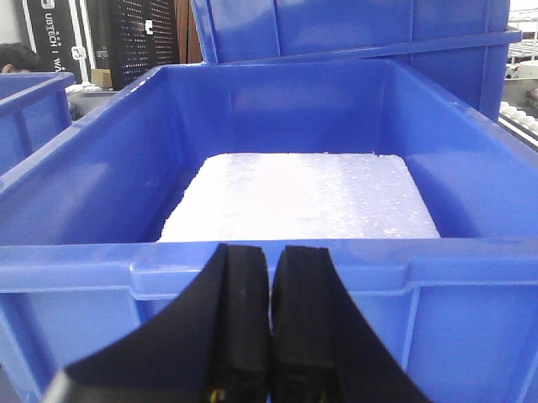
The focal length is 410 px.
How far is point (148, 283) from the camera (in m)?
0.178
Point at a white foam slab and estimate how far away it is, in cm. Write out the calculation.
Location: (302, 196)
Opposite edges: (183, 197), (420, 194)
Apparent size = √((420 − 183)² + (197 − 194)²) = 237 px
Actual size ≈ 23.8 cm
Distance = focal length × actual size ÷ apparent size = 410 × 23.8 ÷ 237 = 41.2 cm
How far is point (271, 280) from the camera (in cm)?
18.4
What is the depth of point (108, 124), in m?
0.402
